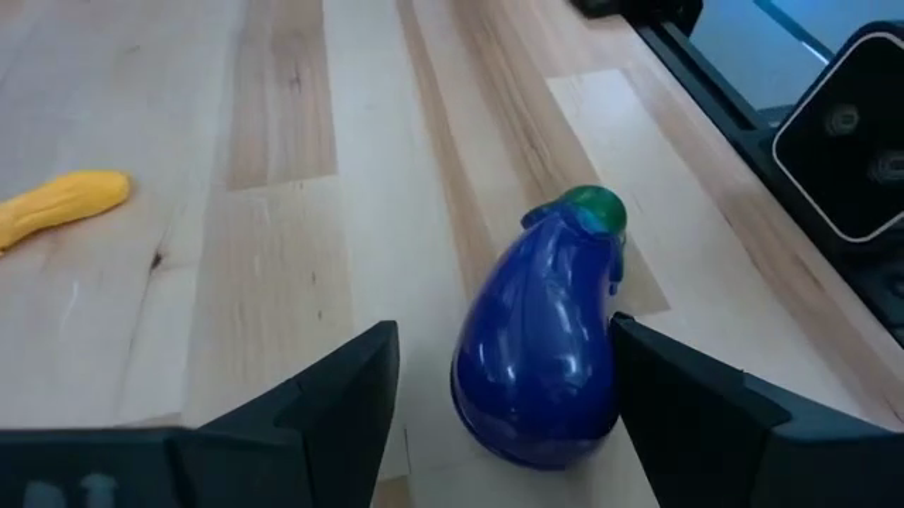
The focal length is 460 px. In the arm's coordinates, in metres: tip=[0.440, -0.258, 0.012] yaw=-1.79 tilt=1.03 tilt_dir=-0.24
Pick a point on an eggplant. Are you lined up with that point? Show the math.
Eggplant: pixel (541, 350)
Spot straight below the gripper: (499, 338)
Error right in the image ≈ 0.007 m
Error up in the image ≈ -0.011 m
Image right, in the arm's axes = (cos(yaw), sin(yaw)) = (cos(-1.79), sin(-1.79)) = (-0.217, -0.976)
Image up, in the arm's axes = (-sin(yaw), cos(yaw)) = (0.976, -0.217)
Move = error right × image right + error up × image up = 0.007 × (-0.217, -0.976) + (-0.011) × (0.976, -0.217) = (-0.012, -0.004) m
New position = tip + move = (0.440, -0.258) + (-0.012, -0.004) = (0.428, -0.262) m
Distance to move = √((-0.012)² + (-0.004)²) = 0.013 m
Lined up (within 0.02 m)? 0.013 < 0.02, so yes
